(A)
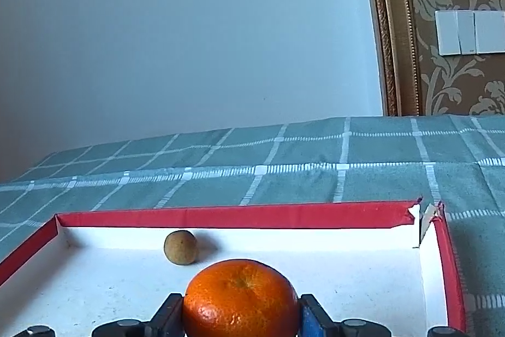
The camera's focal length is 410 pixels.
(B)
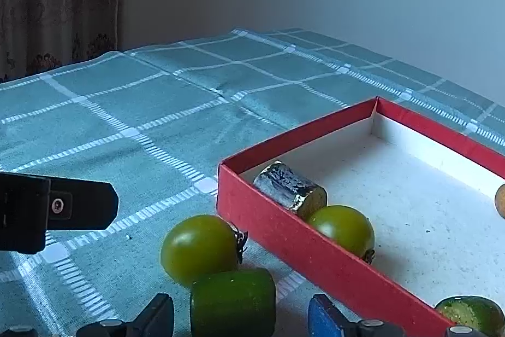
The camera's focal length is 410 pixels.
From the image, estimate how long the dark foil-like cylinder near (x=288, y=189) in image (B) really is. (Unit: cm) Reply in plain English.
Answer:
Maybe 3.5 centimeters.
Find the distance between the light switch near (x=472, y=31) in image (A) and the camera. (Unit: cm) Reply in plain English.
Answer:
65.7 centimeters or so.
